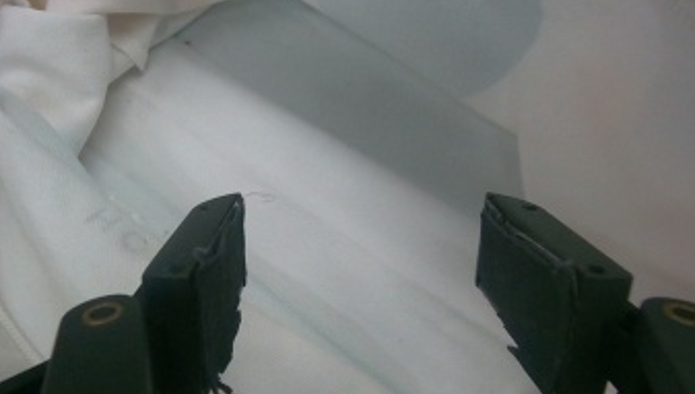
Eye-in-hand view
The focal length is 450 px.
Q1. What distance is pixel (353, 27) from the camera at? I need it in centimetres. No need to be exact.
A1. 19 cm.

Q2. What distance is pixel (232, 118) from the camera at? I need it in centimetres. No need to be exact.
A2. 20 cm.

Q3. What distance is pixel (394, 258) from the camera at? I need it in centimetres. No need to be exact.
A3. 17 cm.

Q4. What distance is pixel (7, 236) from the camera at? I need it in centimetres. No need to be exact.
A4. 13 cm.

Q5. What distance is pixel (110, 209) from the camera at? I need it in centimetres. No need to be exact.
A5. 14 cm.

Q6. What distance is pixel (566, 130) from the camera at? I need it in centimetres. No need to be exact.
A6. 14 cm.

